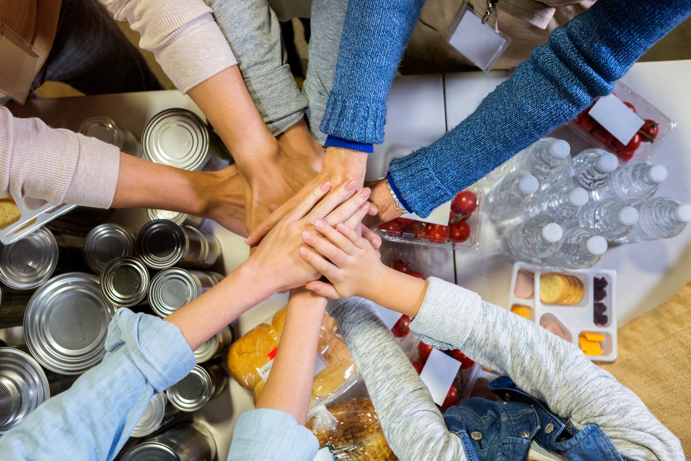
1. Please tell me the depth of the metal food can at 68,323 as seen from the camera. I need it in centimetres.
The depth is 56.3 centimetres.
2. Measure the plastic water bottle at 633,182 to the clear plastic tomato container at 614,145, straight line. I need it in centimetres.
Looks like 5.9 centimetres.
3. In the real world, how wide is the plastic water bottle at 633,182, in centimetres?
Looks like 5.2 centimetres.
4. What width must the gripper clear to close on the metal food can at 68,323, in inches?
Maybe 4.1 inches.
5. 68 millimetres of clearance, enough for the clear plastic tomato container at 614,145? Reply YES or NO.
NO
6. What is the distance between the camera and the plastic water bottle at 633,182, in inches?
Approximately 23.7 inches.
